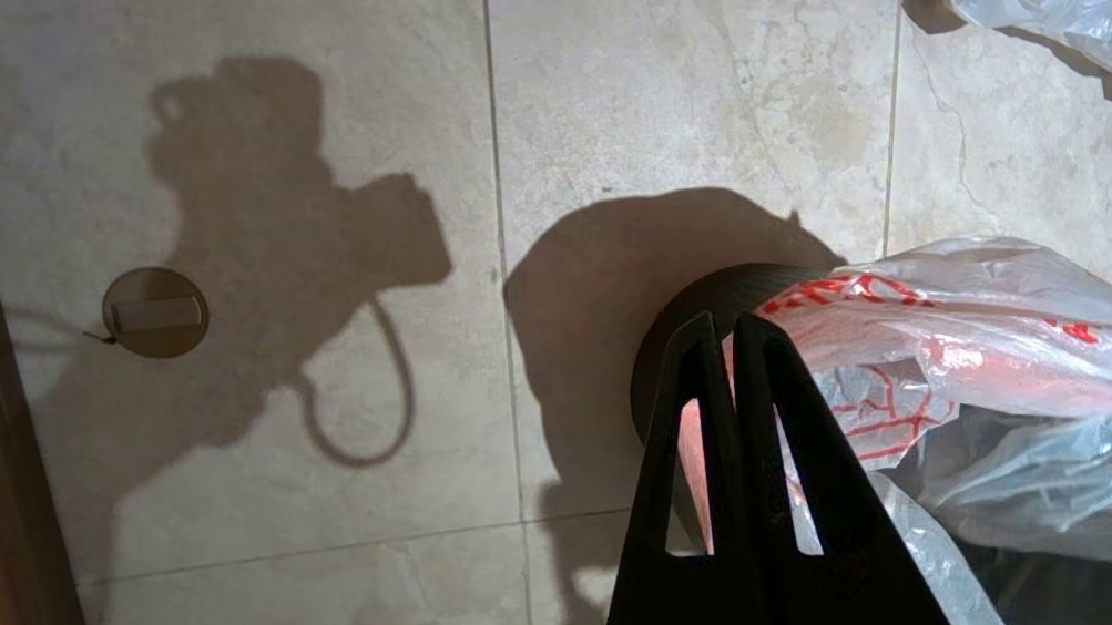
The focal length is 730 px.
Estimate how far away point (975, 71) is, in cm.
56.6
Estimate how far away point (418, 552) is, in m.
0.548
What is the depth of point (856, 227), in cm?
57.4
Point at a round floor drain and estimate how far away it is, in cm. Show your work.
Position in the image: (152, 308)
Edges: (155, 267), (155, 357)
Apparent size = 357 - 267 = 90 px
Real size ≈ 5.8 cm
Depth = focal length × real size / apparent size = 730 × 5.8 / 90 = 47.0 cm
